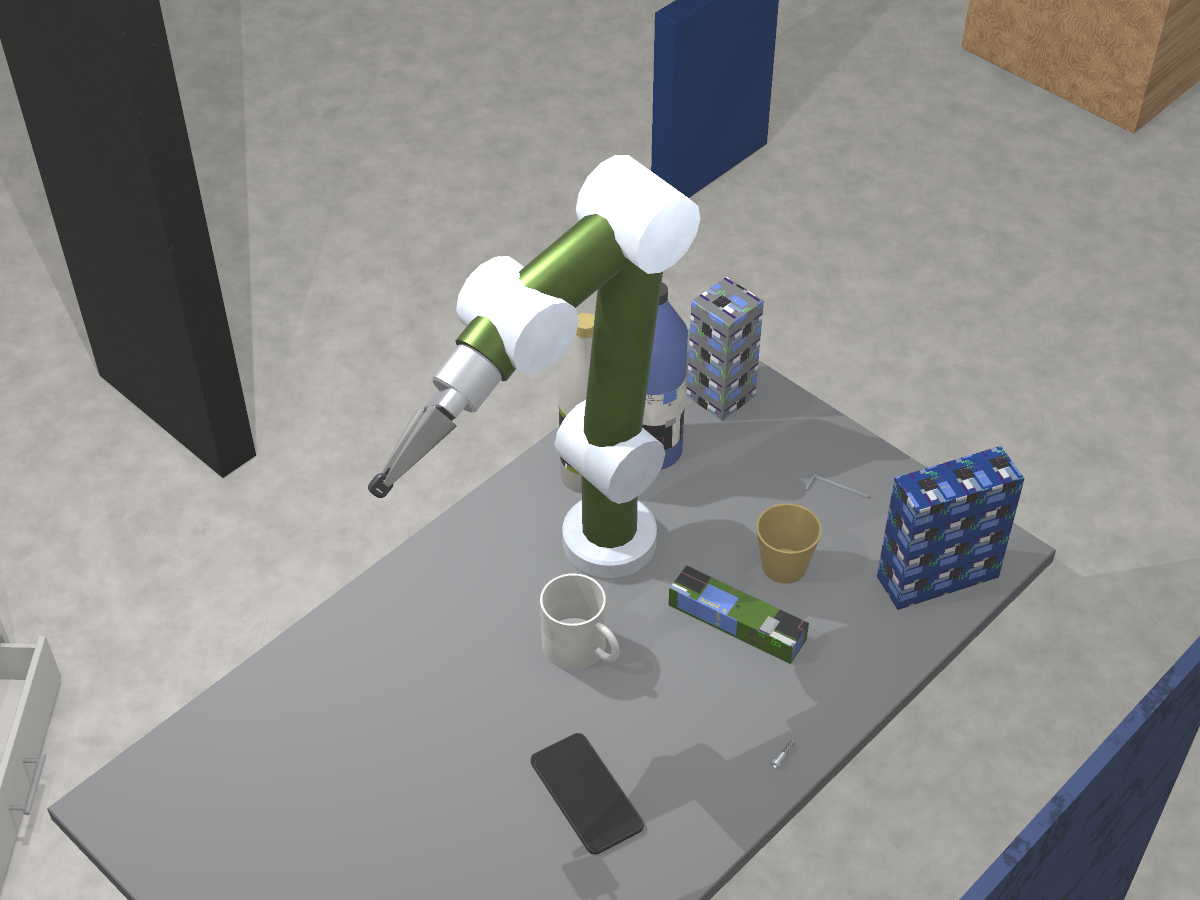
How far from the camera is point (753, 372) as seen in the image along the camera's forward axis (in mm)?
2623

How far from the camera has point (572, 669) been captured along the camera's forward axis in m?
2.34

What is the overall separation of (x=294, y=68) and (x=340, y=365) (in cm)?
104.4

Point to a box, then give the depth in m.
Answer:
(724, 348), 2.530 m

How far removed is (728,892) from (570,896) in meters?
0.80

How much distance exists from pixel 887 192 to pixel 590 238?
83.37 inches

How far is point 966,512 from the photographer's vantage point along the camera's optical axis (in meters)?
2.29

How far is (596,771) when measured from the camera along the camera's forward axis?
2.22 meters

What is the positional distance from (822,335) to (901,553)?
1.44 meters

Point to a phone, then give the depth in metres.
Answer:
(587, 793), 2.201 metres

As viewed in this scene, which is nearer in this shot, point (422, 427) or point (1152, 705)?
point (422, 427)

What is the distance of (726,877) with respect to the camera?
7.041 feet

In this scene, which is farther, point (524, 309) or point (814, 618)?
point (814, 618)

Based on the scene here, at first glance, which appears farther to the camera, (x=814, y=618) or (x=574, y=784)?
(x=814, y=618)

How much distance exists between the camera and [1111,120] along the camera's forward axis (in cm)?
420.0

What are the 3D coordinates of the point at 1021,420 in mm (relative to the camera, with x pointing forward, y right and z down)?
(3560, 836, -59)

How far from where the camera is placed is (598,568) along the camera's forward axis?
95.33 inches

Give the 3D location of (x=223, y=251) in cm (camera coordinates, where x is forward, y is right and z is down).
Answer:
(390.7, -82.0, -43.2)

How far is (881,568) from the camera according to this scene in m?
2.41
